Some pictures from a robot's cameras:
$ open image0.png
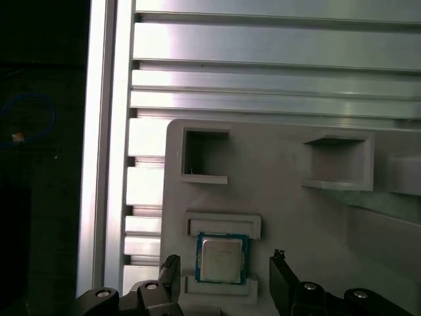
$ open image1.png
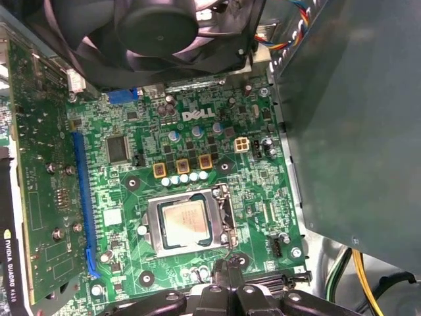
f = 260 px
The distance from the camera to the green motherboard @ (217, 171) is 211 mm.
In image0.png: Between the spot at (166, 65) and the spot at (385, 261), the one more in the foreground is the spot at (385, 261).
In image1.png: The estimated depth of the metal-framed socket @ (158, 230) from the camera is 203 mm.
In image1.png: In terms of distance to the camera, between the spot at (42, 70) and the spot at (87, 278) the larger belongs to the spot at (87, 278).
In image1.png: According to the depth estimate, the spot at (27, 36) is 152 mm from the camera.
